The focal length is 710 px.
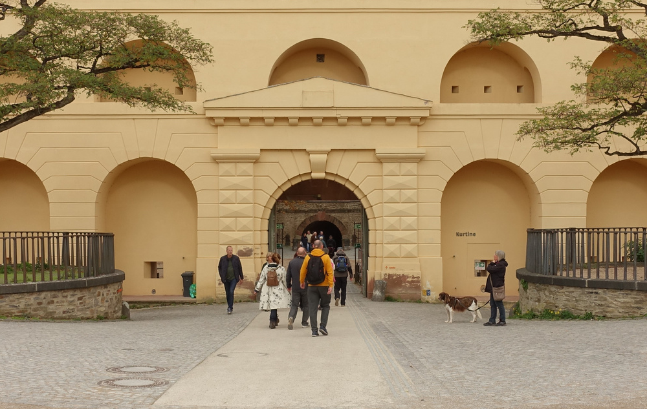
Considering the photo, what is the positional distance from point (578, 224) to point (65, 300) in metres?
14.7

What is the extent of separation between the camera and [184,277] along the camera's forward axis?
880 inches

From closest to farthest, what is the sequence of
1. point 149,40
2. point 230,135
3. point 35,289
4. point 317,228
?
point 35,289 < point 149,40 < point 230,135 < point 317,228

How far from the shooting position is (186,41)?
17277 mm

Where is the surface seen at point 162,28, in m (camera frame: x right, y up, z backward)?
(-3.79, 4.15, -16.66)

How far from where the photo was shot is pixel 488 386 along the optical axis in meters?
8.08

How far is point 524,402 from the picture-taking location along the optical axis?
23.9ft

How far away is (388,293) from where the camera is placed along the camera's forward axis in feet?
68.6

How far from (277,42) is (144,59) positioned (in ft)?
19.8

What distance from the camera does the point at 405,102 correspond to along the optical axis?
20944 mm

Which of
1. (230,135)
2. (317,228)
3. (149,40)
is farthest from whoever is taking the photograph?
(317,228)

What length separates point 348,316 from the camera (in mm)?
15989

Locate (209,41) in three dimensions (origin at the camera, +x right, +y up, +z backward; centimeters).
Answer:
(-351, 505, -2183)

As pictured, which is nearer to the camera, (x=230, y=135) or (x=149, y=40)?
(x=149, y=40)

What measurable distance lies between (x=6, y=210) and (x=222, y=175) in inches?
296

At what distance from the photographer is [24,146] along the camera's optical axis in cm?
2175

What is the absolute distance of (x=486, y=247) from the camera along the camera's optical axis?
23028mm

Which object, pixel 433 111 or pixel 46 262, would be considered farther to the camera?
pixel 433 111

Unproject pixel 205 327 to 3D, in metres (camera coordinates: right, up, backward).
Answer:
(-2.35, -2.45, -14.24)

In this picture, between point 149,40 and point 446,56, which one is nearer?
point 149,40

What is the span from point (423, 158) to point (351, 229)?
2463cm

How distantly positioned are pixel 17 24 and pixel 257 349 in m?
16.1

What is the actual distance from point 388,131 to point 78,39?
9.26 m
